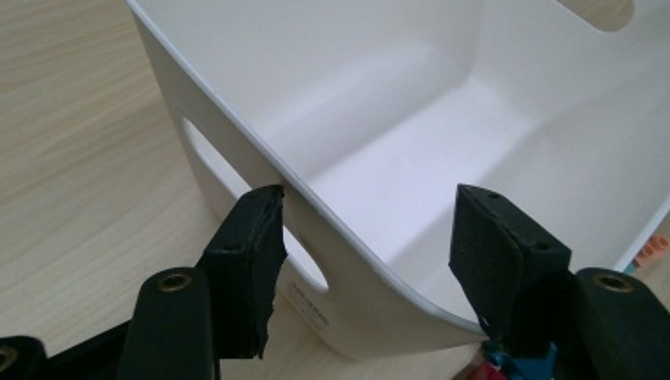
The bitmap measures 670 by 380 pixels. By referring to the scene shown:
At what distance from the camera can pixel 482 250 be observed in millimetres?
85

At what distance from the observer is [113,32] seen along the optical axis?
303mm

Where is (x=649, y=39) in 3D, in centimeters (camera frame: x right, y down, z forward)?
(19.2, -9.2, 23.1)

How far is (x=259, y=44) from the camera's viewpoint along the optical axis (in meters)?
0.230

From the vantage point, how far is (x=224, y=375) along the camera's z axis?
0.649 feet

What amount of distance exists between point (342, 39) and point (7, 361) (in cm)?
26.0

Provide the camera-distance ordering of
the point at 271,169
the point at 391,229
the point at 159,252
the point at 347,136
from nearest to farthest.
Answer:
1. the point at 271,169
2. the point at 159,252
3. the point at 391,229
4. the point at 347,136

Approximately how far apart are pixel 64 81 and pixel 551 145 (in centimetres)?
36.1

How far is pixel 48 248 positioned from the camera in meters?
0.215

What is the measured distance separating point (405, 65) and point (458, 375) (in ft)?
0.756

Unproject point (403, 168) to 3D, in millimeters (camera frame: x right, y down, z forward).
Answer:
(49, -16, 272)

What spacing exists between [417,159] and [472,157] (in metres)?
0.044

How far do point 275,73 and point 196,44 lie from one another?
6.0 cm

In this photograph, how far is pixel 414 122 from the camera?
0.293 meters

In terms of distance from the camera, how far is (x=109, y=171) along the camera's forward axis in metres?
0.244

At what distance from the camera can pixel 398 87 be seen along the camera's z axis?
11.99 inches

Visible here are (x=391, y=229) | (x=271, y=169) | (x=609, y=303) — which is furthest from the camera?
(x=391, y=229)

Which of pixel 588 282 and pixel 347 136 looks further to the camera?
pixel 347 136

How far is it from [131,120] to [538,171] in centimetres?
29.7

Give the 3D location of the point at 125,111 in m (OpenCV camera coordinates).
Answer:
(-0.146, -0.055, 0.267)

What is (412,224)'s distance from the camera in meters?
0.252

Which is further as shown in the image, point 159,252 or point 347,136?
point 347,136

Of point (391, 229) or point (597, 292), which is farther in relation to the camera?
point (391, 229)
